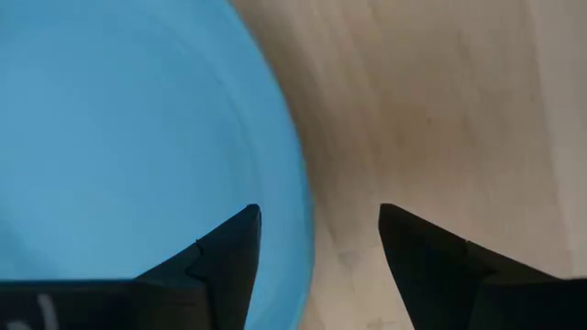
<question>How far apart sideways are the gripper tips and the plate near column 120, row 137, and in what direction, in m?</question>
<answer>0.101 metres to the left</answer>
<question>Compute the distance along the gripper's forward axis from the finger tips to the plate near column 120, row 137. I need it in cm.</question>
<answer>5.1 centimetres</answer>
